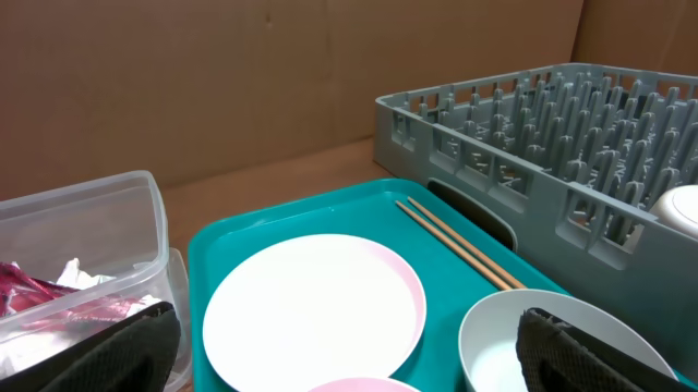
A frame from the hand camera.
- the bowl @ 491,364 lateral side vs the fingertips: Right.
- gripper advance to level with the bowl @ 491,364: 0.11 m.
- in-hand camera vertical offset from the gripper axis to the bowl @ 491,364: 0.15 m down.
